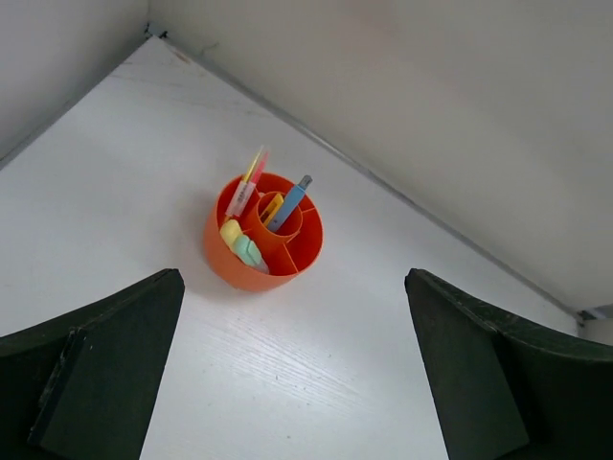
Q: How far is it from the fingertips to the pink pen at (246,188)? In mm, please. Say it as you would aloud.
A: three hundred forty-eight millimetres
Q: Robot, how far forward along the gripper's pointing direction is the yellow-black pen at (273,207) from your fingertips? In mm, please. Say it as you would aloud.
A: two hundred fifty millimetres
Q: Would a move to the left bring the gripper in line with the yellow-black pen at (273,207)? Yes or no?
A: yes
